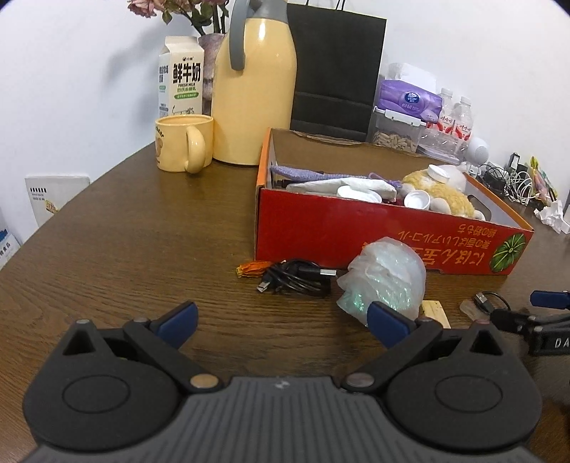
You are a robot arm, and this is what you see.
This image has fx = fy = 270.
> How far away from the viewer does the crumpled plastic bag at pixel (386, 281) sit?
about 5.9 inches
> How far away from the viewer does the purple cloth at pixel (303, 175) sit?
about 10.4 inches
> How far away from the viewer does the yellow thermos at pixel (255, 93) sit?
about 14.1 inches
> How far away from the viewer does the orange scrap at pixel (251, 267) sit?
about 8.3 inches
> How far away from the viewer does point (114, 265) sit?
about 7.9 inches
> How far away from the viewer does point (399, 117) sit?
about 18.2 inches
